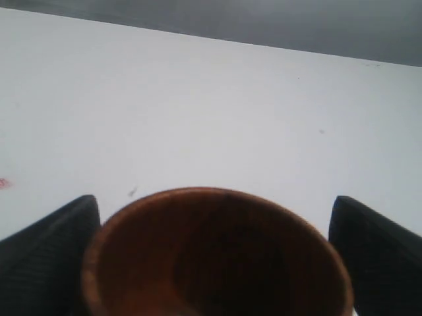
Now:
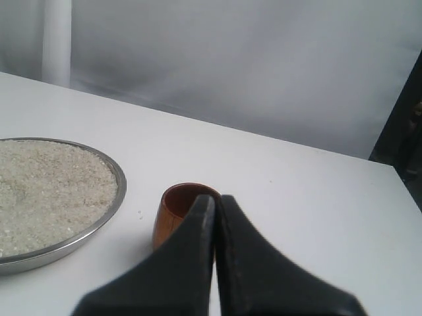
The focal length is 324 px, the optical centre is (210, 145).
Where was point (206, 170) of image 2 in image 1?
[199, 128]
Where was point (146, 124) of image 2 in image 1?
[71, 46]
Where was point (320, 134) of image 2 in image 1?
[356, 42]
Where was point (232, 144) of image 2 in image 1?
[233, 70]
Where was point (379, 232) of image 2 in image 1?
out of view
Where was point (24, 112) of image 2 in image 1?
out of view
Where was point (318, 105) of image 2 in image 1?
out of view
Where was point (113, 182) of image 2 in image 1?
out of view
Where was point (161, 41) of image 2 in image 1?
out of view
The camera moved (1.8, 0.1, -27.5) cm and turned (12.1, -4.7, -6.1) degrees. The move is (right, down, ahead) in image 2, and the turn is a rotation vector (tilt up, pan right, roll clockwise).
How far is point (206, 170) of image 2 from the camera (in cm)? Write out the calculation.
In image 1: (199, 128)
Lens distortion: small
Without the rotation = (199, 128) rotated by (-12.1, 4.7, 6.1) degrees = (224, 197)
Disparity in y = 197 - 170 = 27 px
Pixels from centre = 197 - 145 = 52 px
Depth = (focal length · move down - pixels from centre · move ahead) / disparity = (324 · 0.1 - 52 · (-27.5)) / 27 = (32.4 - (-1430)) / 27 = 1462.4 / 27 = 54.2 cm
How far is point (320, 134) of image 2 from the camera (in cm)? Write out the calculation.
In image 1: (356, 42)
Lens distortion: small
Without the rotation = (356, 42) rotated by (-12.1, 4.7, 6.1) degrees = (389, 128)
Disparity in x = 389 - 320 = 69 px
Pixels from centre = 389 - 210 = 179 px
Depth = (focal length · move right - pixels from centre · move ahead) / disparity = (324 · 1.8 - 179 · (-27.5)) / 69 = (583.2 - (-4922.5)) / 69 = 5505.7 / 69 = 79.8 cm
